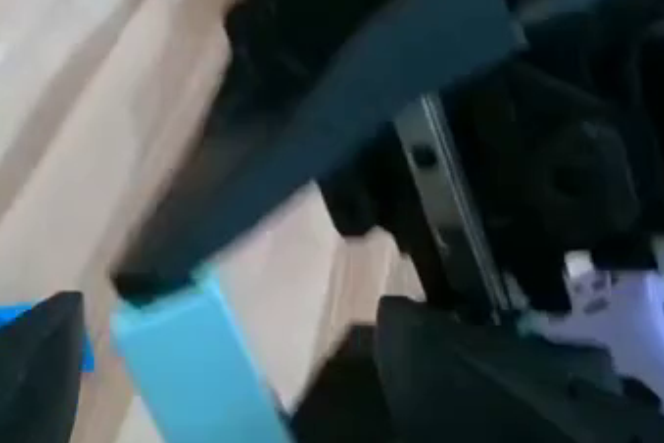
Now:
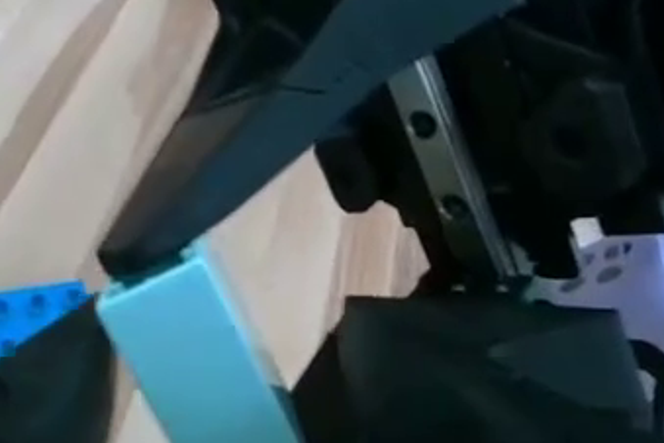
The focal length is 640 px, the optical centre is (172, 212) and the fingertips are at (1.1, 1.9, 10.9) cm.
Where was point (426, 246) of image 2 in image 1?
[421, 275]
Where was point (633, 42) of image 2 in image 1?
[632, 91]
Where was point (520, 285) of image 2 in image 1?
[512, 317]
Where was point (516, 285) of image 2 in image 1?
[509, 317]
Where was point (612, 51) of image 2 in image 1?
[612, 98]
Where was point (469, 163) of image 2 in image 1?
[467, 196]
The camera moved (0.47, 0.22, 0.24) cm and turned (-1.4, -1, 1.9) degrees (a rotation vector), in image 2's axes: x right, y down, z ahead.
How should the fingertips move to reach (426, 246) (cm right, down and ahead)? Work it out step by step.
Match in image 1: (421, 275)
Lens distortion: small
Without the rotation = (421, 275) rotated by (1.4, 1, -1.9) degrees = (435, 251)
Disparity in x = 435 − 426 = 9 px, too small to triangulate
Depth by eye ≈ 15.9 cm
Right of the camera = (x − centre x) × depth ÷ focal length = (426 − 172) × 15.9 ÷ 640 = 6.3 cm
Down from the camera = (y − centre y) × depth ÷ focal length = (246 − 212) × 15.9 ÷ 640 = 0.8 cm
Offset = (right, down, depth) − fingertips = (6.3, 0.8, 15.9) − (1.1, 1.9, 10.9) = (5.2, -1.1, 5.0) cm
Is that point where the fingertips would close? no
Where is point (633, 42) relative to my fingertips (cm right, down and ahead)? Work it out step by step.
Match in image 1: (632, 91)
Lens distortion: small
Without the rotation = (632, 91) rotated by (1.4, 1, -1.9) degrees = (647, 57)
Disparity in y = 57 − 42 = 15 px
Pixels from centre = 57 − 212 = -155 px
Depth = (focal length × move down − pixels from centre × move ahead) ÷ disparity = (640 × 0.22 − (-155) × 0.24) ÷ 15 = (140.8 − (-37.2)) ÷ 15 = 178 ÷ 15 = 11.9 cm
Right of the camera = (x − centre x) × depth ÷ focal length = (633 − 172) × 11.9 ÷ 640 = 8.6 cm
Down from the camera = (y − centre y) × depth ÷ focal length = (42 − 212) × 11.9 ÷ 640 = -3.2 cm
Offset = (right, down, depth) − fingertips = (8.6, -3.2, 11.9) − (1.1, 1.9, 10.9) = (7.5, -5.1, 1.0) cm
Is that point where the fingertips would close? no
